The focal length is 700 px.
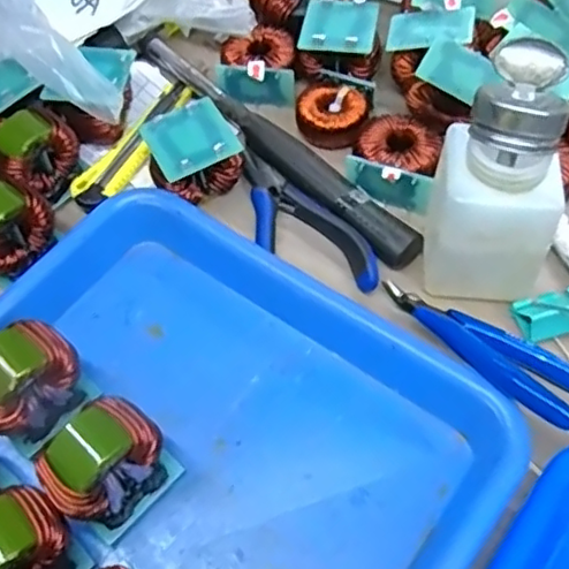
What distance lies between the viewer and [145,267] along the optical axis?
38.9 centimetres

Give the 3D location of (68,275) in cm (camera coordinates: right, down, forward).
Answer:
(-11.4, -0.5, 37.1)

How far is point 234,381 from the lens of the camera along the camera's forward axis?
1.159 ft

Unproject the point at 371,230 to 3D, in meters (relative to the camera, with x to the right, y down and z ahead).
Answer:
(0.047, -0.029, 0.383)

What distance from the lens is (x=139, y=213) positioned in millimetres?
383

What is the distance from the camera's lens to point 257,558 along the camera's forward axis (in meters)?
0.31

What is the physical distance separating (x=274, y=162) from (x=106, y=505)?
0.21 meters

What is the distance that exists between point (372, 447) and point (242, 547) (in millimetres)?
73

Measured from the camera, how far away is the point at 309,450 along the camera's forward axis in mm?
329

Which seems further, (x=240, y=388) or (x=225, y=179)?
(x=225, y=179)

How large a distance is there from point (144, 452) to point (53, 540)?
0.05 meters

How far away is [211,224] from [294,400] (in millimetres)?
104

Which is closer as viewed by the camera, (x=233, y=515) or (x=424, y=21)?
(x=233, y=515)

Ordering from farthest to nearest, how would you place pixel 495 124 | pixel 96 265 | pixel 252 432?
pixel 96 265, pixel 252 432, pixel 495 124

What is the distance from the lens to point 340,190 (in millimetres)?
397

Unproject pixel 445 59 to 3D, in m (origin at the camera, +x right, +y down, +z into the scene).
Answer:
(0.091, -0.128, 0.395)

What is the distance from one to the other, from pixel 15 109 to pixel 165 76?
0.11 meters

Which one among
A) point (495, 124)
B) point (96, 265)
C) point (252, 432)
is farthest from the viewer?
point (96, 265)

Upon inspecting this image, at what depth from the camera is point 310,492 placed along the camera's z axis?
320mm

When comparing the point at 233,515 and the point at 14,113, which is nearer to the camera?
the point at 233,515

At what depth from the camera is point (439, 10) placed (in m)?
0.42

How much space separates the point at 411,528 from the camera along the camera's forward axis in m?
0.31

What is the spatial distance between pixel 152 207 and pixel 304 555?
0.631 ft
